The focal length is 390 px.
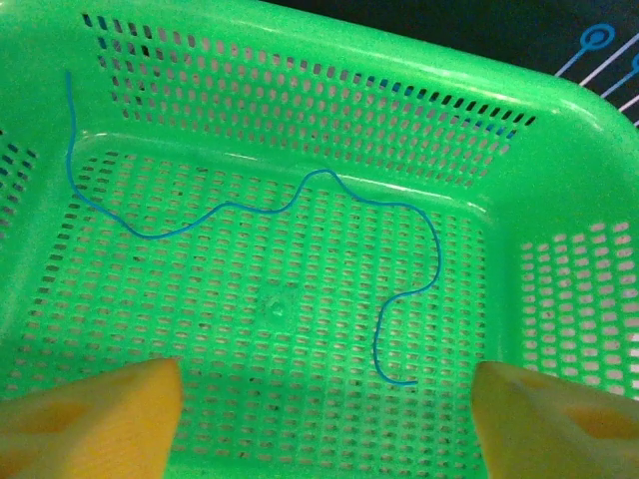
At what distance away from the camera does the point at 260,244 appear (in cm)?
24.7

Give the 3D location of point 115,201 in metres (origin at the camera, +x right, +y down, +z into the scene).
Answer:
(-0.127, -0.024, 0.240)

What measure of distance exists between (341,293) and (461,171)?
114 mm

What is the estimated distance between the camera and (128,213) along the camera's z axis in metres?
0.239

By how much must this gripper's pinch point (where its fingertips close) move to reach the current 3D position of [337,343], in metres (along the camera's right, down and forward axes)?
(0.010, 0.030, 0.145)

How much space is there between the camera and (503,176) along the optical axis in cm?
25.0

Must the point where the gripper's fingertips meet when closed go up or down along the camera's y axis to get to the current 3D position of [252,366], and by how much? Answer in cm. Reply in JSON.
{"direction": "down", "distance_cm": 4.0}

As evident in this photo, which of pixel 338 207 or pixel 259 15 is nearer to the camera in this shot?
pixel 259 15

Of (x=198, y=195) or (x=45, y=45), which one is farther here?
(x=198, y=195)

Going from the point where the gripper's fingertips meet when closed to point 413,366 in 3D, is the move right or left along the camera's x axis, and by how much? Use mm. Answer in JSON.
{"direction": "right", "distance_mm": 57}

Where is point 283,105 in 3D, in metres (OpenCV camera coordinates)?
(-0.021, -0.078, 0.227)

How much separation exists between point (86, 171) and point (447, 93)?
219 millimetres

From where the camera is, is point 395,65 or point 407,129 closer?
point 395,65

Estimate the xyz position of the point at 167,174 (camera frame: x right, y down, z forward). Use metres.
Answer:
(-0.098, -0.042, 0.249)

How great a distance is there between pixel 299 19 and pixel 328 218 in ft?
0.389

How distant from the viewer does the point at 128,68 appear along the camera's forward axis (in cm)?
21.3

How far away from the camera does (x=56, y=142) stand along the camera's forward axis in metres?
0.227

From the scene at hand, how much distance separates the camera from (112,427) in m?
0.066

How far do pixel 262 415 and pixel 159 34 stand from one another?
21.0cm

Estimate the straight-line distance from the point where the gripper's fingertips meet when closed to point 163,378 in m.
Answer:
0.037

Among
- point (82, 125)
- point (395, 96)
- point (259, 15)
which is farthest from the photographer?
point (82, 125)

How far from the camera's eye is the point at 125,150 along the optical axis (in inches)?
9.72

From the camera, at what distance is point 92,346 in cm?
21.5

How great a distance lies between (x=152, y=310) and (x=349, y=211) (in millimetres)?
138

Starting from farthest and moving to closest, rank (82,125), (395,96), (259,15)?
1. (82,125)
2. (395,96)
3. (259,15)

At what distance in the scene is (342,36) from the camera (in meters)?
0.192

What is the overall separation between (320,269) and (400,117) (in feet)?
0.343
